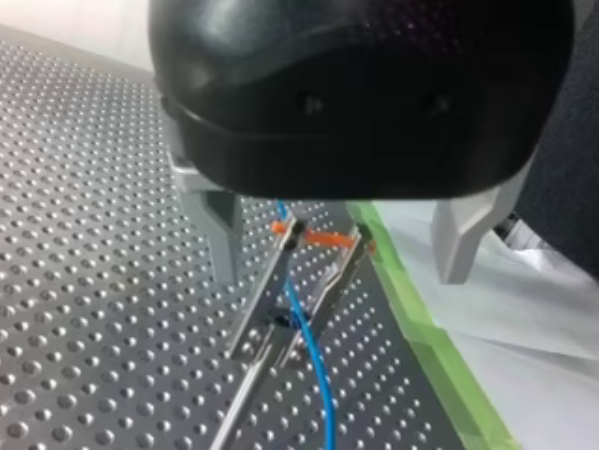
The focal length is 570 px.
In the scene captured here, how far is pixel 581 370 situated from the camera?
21.80 inches

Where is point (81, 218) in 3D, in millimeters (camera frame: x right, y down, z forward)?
(-165, -5, 430)

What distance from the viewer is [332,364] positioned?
1.310 ft

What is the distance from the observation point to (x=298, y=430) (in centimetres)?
33.5

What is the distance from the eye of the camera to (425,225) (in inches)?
28.22

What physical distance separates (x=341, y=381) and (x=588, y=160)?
1.871ft

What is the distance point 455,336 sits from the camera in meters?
0.50

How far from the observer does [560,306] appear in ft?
2.25

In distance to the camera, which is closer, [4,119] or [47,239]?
[47,239]

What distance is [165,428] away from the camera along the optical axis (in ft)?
1.00

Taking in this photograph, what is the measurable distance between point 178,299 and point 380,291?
0.20 meters

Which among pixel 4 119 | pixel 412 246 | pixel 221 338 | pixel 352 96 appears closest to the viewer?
pixel 352 96

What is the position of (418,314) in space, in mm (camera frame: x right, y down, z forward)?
(106, 80, 507)

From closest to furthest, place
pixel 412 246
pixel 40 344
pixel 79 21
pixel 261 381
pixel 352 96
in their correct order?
pixel 352 96 → pixel 261 381 → pixel 40 344 → pixel 412 246 → pixel 79 21

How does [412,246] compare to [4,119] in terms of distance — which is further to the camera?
[412,246]

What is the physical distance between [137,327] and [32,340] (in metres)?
0.06

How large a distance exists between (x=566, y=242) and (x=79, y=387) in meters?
0.71

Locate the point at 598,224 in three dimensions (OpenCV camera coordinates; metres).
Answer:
(0.402, -0.001, 0.772)

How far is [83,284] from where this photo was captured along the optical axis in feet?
1.23

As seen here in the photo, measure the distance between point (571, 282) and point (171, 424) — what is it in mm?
662

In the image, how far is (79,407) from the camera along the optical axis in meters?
0.29

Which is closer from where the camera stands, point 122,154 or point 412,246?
point 122,154

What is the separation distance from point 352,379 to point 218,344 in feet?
0.32
